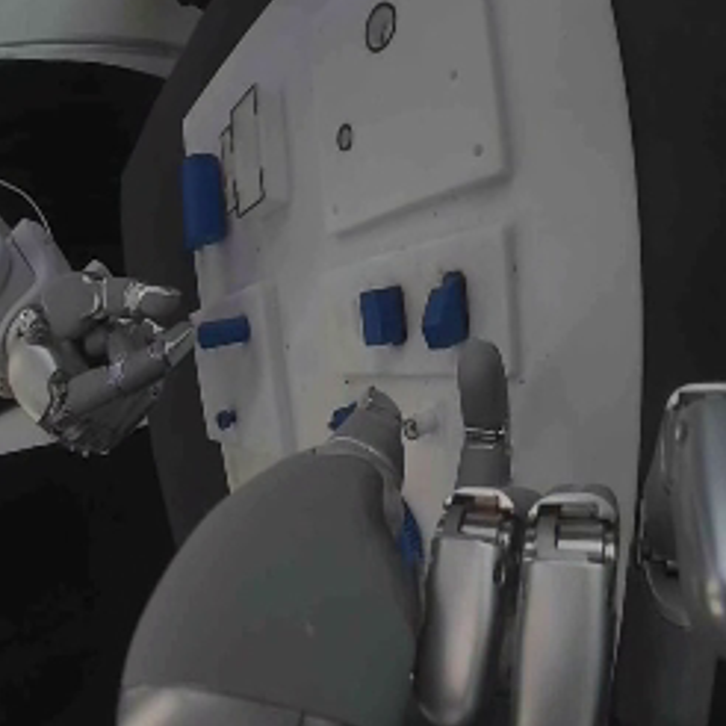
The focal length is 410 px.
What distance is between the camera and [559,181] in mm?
144

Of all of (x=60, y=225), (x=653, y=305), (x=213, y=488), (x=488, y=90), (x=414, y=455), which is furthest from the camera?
(x=60, y=225)

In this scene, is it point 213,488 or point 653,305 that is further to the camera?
point 213,488

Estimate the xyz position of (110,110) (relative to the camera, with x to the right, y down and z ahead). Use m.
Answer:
(-0.932, -0.776, 1.256)

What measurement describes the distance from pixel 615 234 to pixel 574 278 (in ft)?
0.072

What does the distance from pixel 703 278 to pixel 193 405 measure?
1.646 feet

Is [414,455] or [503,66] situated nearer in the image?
[503,66]

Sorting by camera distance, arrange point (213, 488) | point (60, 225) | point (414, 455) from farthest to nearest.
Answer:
point (60, 225)
point (213, 488)
point (414, 455)

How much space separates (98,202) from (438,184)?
60.79 inches

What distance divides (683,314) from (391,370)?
139 millimetres

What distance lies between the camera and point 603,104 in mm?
126

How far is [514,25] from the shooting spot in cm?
14.5

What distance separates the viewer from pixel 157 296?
258 millimetres

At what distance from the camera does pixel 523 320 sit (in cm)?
16.2

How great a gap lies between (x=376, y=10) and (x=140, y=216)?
514 mm

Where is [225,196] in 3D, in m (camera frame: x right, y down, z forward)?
(-0.113, -0.112, 0.317)

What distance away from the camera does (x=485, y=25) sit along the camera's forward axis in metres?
0.148

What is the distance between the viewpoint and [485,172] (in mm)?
157

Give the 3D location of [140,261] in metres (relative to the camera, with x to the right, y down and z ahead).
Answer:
(-0.353, -0.139, 0.587)

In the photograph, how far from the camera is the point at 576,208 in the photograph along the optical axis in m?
0.140

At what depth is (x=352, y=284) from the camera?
0.222 m

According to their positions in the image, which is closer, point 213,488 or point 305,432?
point 305,432

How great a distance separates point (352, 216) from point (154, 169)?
41.9 cm
